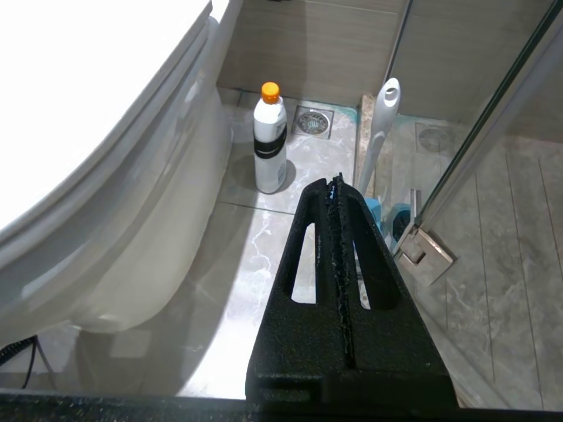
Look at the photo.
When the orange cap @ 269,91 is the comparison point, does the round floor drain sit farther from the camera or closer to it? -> farther
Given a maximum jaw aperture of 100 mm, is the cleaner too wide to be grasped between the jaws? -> Nope.
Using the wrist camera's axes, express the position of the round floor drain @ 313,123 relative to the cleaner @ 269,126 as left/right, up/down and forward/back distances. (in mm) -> right 93, up 69 and forward 282
